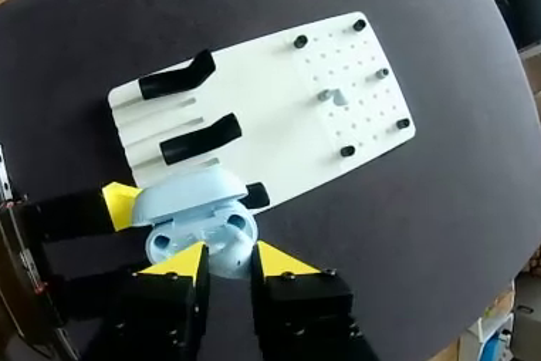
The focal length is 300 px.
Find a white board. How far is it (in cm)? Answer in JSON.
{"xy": [271, 83], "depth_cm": 28.9}
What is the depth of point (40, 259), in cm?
13.0
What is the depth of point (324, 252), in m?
0.283
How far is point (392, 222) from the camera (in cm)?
29.5
